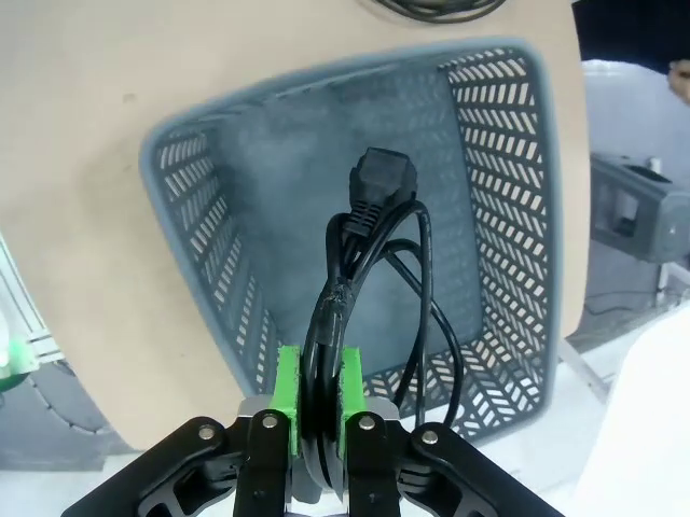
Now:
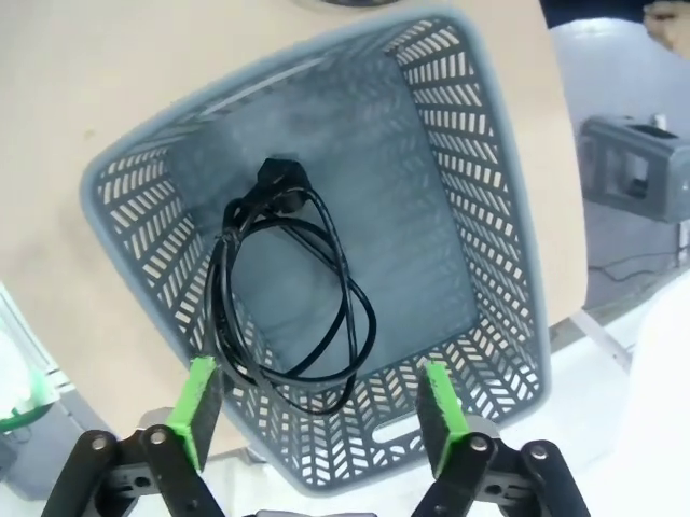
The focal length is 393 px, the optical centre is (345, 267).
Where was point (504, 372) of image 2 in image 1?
[505, 383]
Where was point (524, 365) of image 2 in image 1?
[526, 378]
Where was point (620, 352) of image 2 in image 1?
[595, 381]
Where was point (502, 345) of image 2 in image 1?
[505, 358]
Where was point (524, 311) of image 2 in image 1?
[538, 327]
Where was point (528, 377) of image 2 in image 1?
[529, 390]
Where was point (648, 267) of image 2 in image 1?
[625, 304]
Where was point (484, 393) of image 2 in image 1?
[486, 402]
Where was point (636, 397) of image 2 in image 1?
[610, 425]
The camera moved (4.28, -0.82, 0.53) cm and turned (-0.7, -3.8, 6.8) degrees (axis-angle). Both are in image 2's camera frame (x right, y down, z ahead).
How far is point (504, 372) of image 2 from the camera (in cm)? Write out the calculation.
Same point in image 1: (505, 383)
Lens distortion: too large to triangulate
Estimated depth ≈ 32.6 cm
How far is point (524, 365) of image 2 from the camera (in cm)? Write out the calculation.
Same point in image 1: (526, 378)
Lens distortion: too large to triangulate
Estimated depth ≈ 30.6 cm
